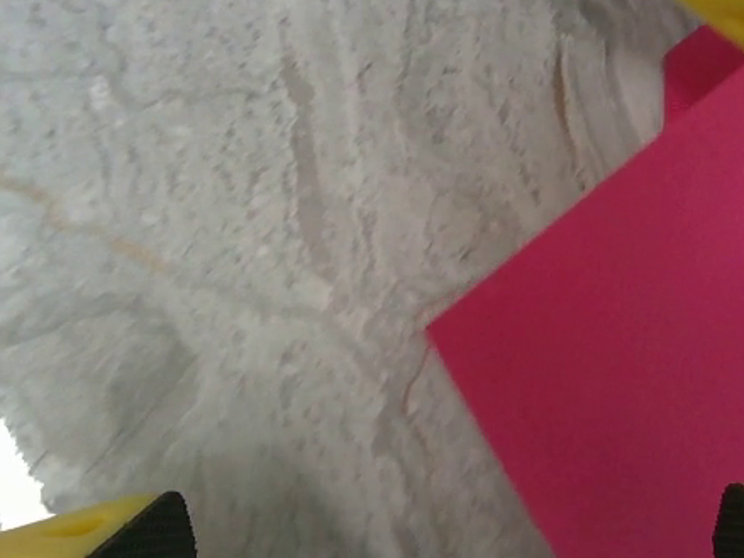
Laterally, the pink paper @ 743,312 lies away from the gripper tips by 1.9in to the right.
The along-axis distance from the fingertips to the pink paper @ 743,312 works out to 1.0in.
